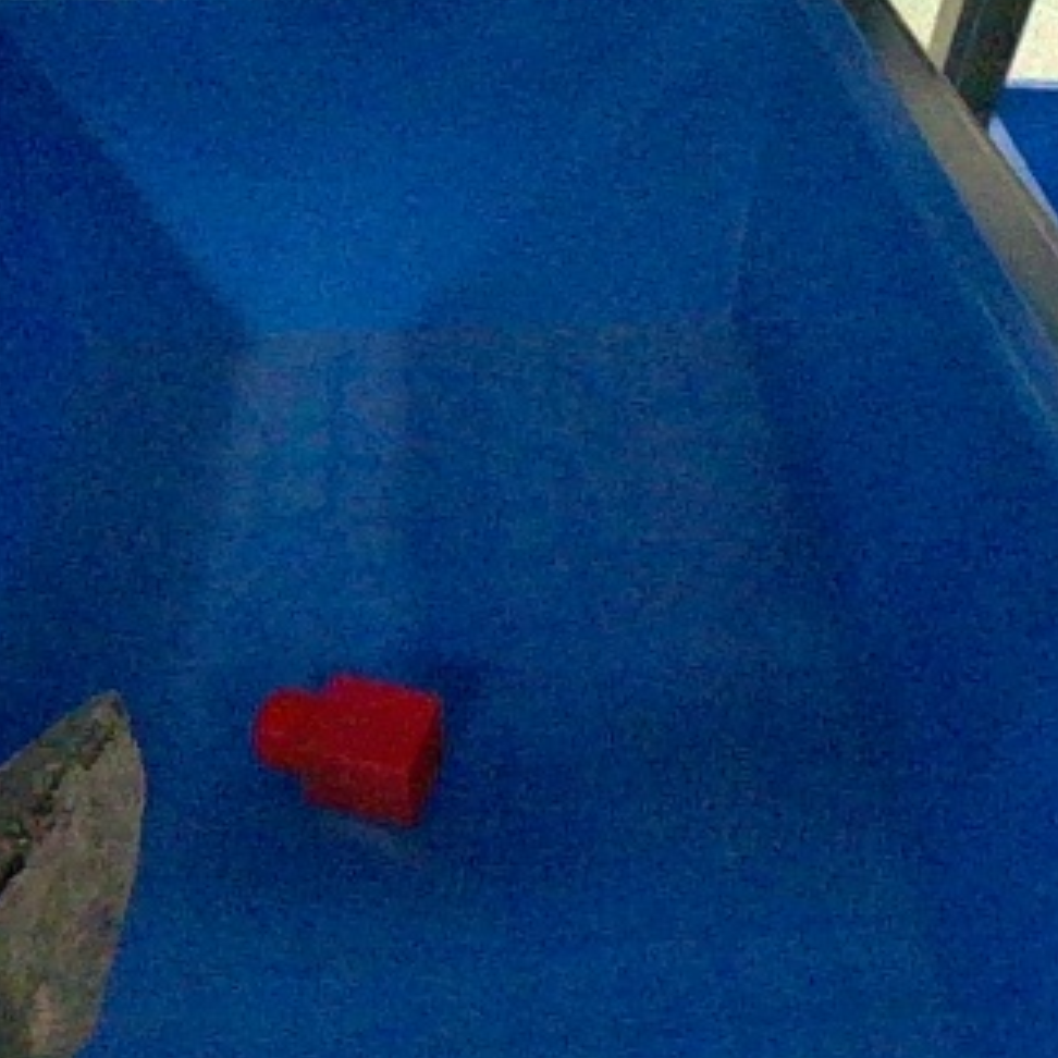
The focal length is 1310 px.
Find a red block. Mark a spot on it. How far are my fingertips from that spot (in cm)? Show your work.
Where the fingertips would meet: at (686, 743), depth ≈ 10.1 cm
Red block: at (354, 746), depth ≈ 40.8 cm
Forward = object depth − fingertip depth = 40.8 − 10.1 = 30.7 cm
Right of the fingertips ≈ -7.7 cm
Down from the fingertips ≈ 7.1 cm
Distance = √(forward² + right² + down²) = √(30.7² + (-7.7)² + 7.1²) = 32.4 cm
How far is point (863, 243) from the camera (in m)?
0.457
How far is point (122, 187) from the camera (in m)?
0.568
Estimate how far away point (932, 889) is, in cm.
39.4
